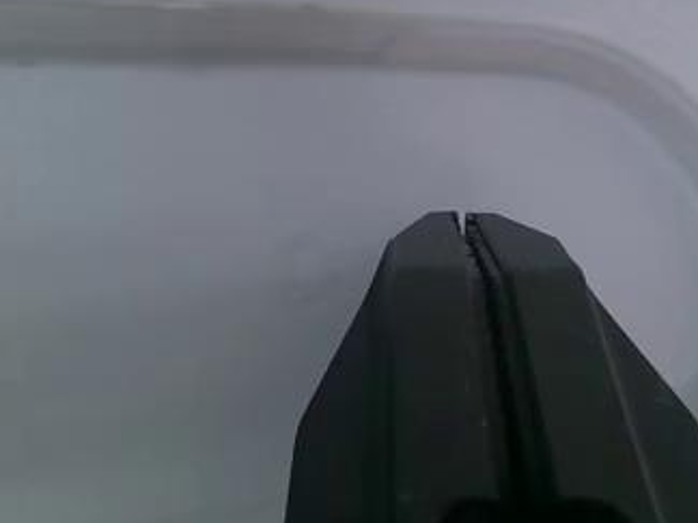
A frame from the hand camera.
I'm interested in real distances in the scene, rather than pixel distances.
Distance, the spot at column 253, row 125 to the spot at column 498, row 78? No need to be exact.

About 0.04 m apart.

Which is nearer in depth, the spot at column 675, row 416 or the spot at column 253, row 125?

The spot at column 675, row 416.

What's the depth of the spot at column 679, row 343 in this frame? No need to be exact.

Roughly 0.12 m from the viewpoint.

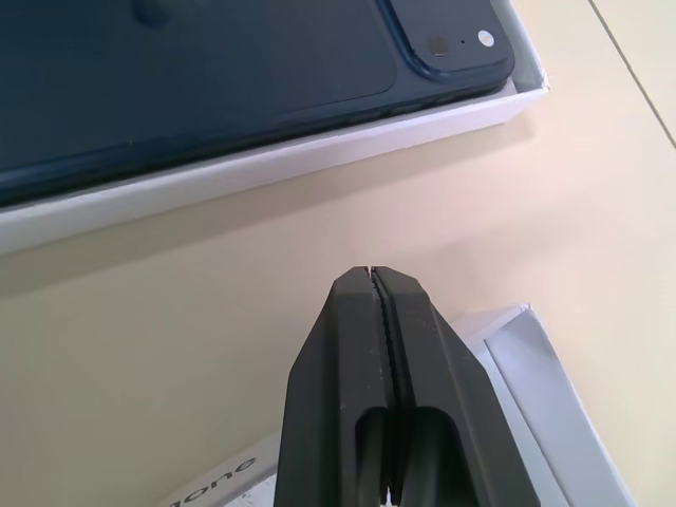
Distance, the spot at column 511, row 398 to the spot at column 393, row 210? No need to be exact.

About 0.08 m apart.

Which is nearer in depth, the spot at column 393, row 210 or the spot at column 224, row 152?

The spot at column 224, row 152.

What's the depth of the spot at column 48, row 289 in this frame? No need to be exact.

Roughly 0.11 m from the viewpoint.

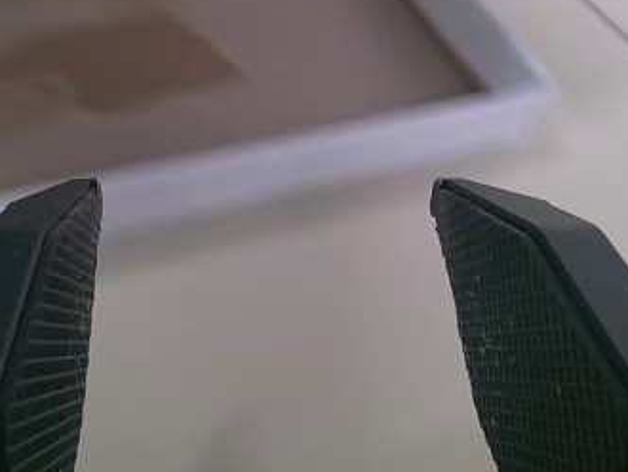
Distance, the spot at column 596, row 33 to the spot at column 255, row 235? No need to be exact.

About 0.17 m apart.

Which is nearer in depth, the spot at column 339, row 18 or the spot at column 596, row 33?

The spot at column 339, row 18.

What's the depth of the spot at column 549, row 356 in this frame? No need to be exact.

Roughly 0.08 m from the viewpoint.

